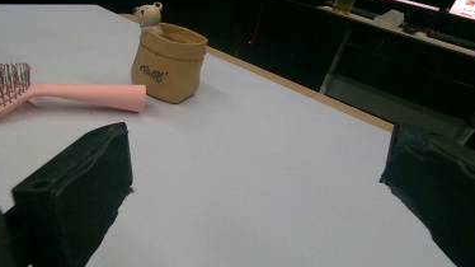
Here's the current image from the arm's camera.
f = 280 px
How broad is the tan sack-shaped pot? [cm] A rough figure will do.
8
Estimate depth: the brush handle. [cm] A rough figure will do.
28
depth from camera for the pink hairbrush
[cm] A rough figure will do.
25
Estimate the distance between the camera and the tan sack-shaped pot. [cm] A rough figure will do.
31
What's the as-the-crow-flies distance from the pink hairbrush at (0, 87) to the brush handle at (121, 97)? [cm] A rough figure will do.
10
